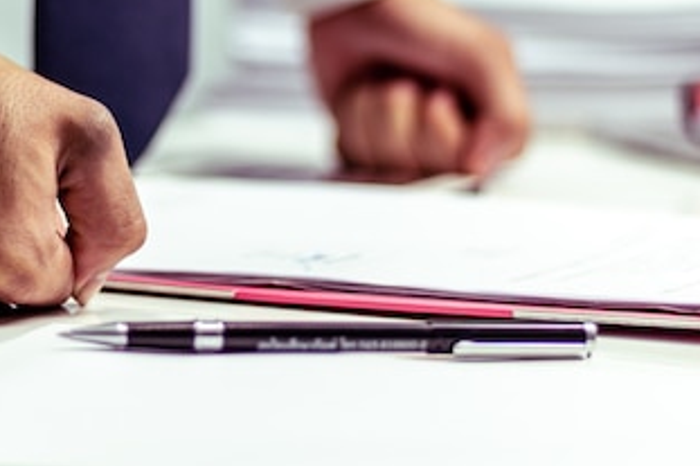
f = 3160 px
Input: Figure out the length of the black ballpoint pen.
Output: 14.2 cm
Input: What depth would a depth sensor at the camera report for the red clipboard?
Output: 89.5 cm
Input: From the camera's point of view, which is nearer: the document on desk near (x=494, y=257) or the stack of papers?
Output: The document on desk
